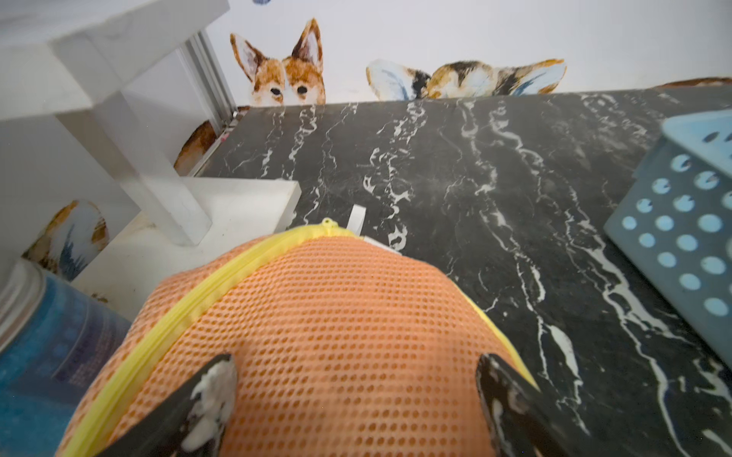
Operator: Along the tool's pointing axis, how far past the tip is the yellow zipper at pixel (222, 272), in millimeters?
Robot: 36 mm.
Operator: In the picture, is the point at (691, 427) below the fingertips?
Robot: Yes.
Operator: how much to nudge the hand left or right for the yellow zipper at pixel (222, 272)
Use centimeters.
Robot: Left 6.4 cm.
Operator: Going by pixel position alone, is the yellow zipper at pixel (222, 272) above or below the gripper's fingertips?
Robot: Above.
